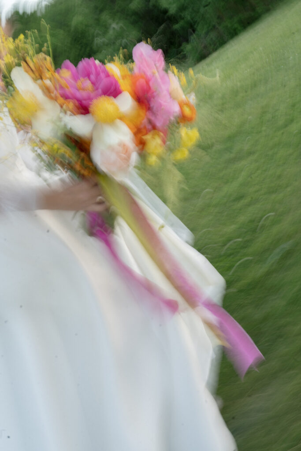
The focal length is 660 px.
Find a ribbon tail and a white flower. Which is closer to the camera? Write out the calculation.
Ribbon tail: at (180, 276), depth ~ 127.1 cm
White flower: at (108, 138), depth ~ 108.3 cm
Depths: 108.3 < 127.1
Closer: white flower
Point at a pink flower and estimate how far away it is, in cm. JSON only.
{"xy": [157, 86], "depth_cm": 112.0}
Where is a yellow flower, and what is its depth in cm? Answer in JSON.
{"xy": [22, 107], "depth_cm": 107.7}
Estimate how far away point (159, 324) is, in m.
1.273
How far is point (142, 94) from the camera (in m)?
1.117
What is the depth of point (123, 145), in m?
1.095
